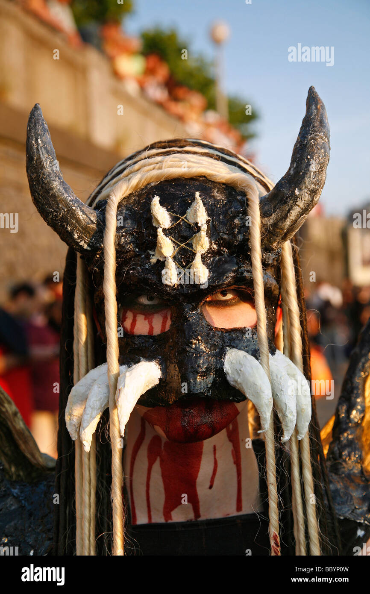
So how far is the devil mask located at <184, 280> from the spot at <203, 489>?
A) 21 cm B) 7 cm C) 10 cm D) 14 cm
A
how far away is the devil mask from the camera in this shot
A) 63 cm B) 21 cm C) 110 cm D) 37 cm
A
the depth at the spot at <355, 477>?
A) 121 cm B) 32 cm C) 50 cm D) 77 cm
D
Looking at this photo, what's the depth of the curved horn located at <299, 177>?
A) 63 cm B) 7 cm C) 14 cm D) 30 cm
A
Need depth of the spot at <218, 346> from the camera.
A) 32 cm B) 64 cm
B
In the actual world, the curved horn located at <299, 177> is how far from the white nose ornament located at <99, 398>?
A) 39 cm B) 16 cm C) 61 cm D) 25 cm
D
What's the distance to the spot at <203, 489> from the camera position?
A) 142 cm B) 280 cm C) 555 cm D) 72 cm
D
